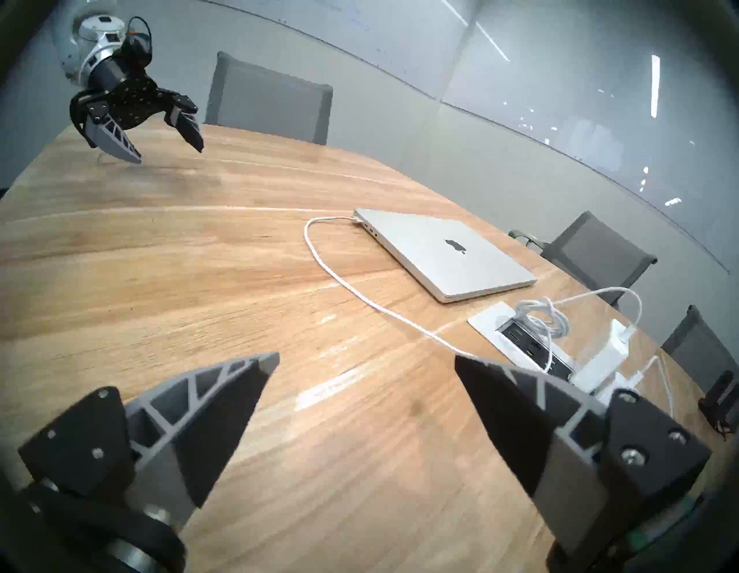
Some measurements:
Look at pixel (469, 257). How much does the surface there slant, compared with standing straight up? about 89 deg
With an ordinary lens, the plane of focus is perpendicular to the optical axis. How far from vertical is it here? about 32 deg
